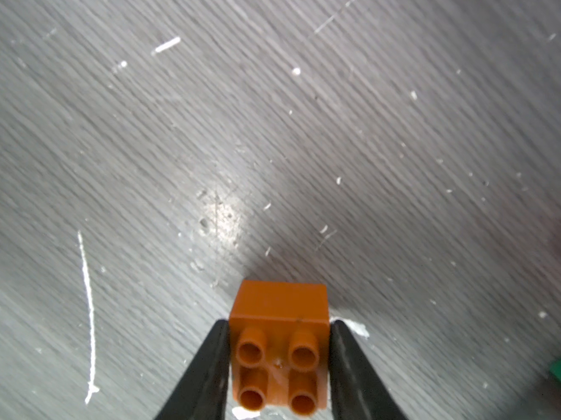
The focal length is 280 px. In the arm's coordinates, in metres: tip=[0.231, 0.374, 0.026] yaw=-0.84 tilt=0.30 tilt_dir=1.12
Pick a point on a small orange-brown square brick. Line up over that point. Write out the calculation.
Small orange-brown square brick: at (279, 310)
Where the gripper would land: (286, 332)
Error right in the image ≈ -0.001 m
Error up in the image ≈ 0.011 m
Image right, in the arm's axes = (cos(yaw), sin(yaw)) = (cos(-0.84), sin(-0.84)) = (0.667, -0.745)
Image up, in the arm's axes = (-sin(yaw), cos(yaw)) = (0.745, 0.667)
Move = error right × image right + error up × image up = -0.001 × (0.667, -0.745) + 0.011 × (0.745, 0.667) = (0.008, 0.008) m
New position = tip + move = (0.231, 0.374) + (0.008, 0.008) = (0.239, 0.382) m
Distance to move = √(0.008² + 0.008²) = 0.011 m
Already lined up (within 0.02 m)? 0.011 < 0.02, so yes
